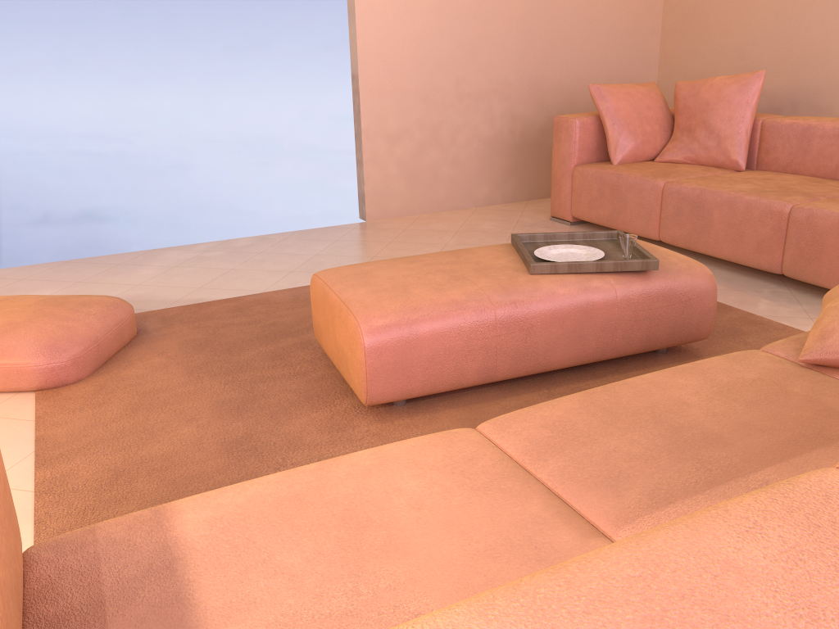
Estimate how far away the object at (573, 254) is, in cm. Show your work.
Opposite edges: (534, 252), (604, 252)
Physical size ~ 24.4 cm
Size in the image = 604 - 534 = 70 px
Focal length ~ 730 px
Depth = focal length * physical size / size in the image = 730 * 24.4 / 70 = 254.5 cm
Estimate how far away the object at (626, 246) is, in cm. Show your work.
Opposite edges: (624, 232), (624, 259)
Physical size ~ 9.0 cm
Size in the image = 259 - 232 = 27 px
Depth = focal length * physical size / size in the image = 730 * 9.0 / 27 = 243.3 cm
